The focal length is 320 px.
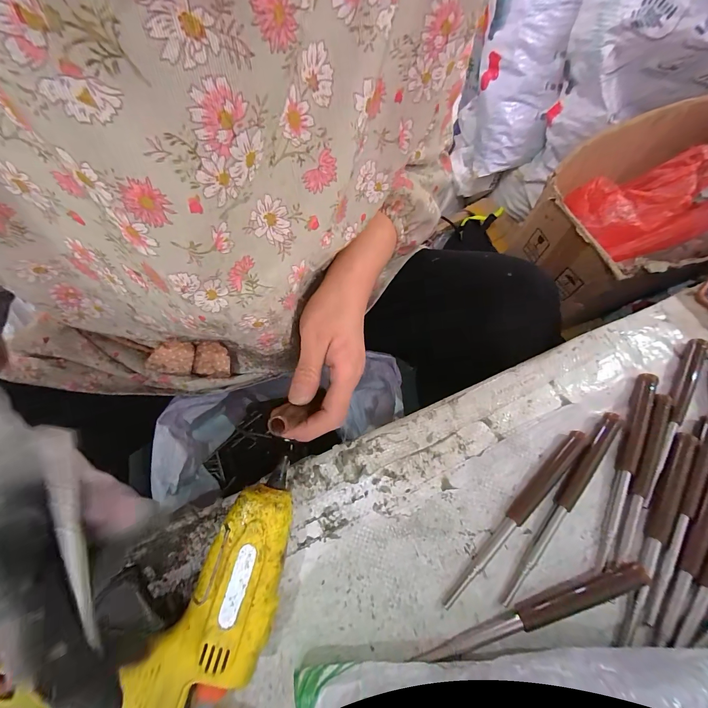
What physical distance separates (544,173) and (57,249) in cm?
87.1

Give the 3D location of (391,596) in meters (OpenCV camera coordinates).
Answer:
(0.027, 0.175, 0.231)

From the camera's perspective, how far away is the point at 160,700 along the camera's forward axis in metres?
0.178

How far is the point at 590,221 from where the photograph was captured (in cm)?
54.4

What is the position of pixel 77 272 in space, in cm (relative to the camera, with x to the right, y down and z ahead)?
(-17.7, -5.2, 20.5)

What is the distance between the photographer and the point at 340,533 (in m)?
0.243

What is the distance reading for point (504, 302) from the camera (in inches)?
13.79

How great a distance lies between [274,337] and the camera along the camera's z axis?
0.223m

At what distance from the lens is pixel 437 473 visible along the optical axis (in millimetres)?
261

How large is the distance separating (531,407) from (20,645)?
339mm

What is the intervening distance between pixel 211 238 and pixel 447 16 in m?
0.159

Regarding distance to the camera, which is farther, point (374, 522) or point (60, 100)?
point (374, 522)

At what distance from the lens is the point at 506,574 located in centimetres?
24.0

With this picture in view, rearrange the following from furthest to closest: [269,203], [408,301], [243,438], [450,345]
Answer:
[243,438] → [408,301] → [450,345] → [269,203]

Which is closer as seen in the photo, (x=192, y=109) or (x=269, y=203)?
(x=192, y=109)

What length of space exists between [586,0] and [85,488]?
94.4cm

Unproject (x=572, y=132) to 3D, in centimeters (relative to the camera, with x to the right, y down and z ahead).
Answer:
(42.7, -43.4, 62.8)

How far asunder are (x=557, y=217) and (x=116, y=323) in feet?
2.114

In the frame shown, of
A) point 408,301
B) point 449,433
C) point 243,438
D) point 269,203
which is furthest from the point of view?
point 243,438

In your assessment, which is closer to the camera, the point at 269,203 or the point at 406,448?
the point at 269,203

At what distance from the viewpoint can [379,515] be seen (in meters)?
0.250

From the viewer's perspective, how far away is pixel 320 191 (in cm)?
17.0

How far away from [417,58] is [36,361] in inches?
16.29
